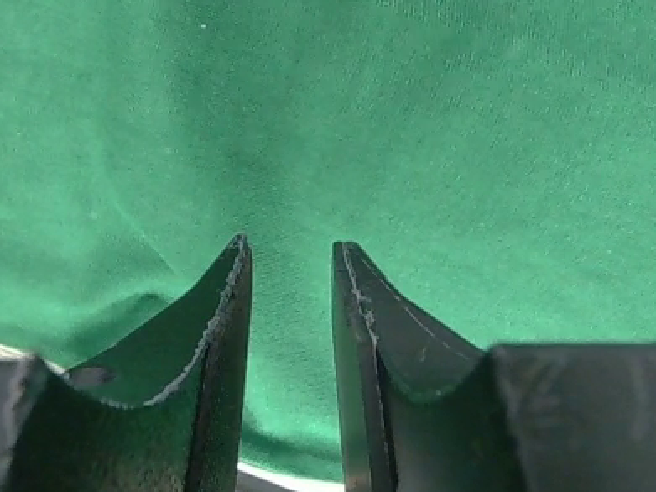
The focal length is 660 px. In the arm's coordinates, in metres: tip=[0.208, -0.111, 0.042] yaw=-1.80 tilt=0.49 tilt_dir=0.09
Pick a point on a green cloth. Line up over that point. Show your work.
Green cloth: pixel (497, 26)
Where the gripper would land: (314, 194)
Gap right in the image ≈ 0.042 m
Gap up in the image ≈ 0.047 m
Image right, in the arm's axes = (cos(yaw), sin(yaw)) = (cos(-1.80), sin(-1.80)) = (-0.227, -0.974)
Image up, in the arm's axes = (-sin(yaw), cos(yaw)) = (0.974, -0.227)
Move = gap right × image right + gap up × image up = 0.042 × (-0.227, -0.974) + 0.047 × (0.974, -0.227) = (0.036, -0.052) m
Goal = tip + move = (0.208, -0.111) + (0.036, -0.052) = (0.244, -0.163) m
Distance to move = √(0.036² + (-0.052)²) = 0.063 m
Already lined up (within 0.02 m)? 0.063 ≥ 0.02, so no
